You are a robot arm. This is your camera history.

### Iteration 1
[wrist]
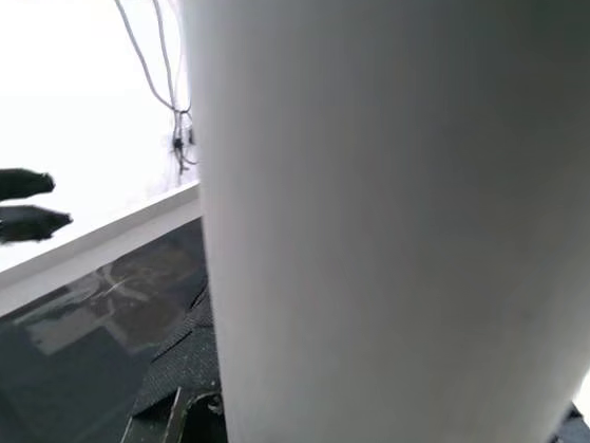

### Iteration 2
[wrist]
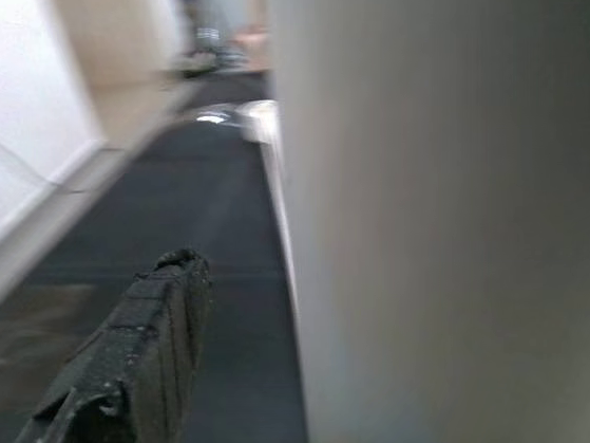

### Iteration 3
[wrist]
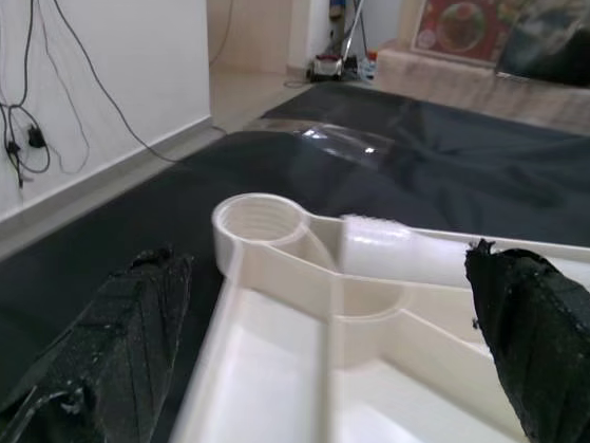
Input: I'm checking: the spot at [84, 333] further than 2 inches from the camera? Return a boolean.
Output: True
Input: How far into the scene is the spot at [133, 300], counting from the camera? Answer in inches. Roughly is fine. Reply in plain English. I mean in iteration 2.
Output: I'd estimate 3 inches.
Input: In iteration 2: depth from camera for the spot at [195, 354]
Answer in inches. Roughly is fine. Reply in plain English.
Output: About 3 inches.
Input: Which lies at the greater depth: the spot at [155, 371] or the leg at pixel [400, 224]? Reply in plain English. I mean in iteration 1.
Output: The spot at [155, 371] is deeper.
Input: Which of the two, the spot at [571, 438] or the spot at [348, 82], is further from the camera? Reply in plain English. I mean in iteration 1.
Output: It would be the spot at [571, 438].
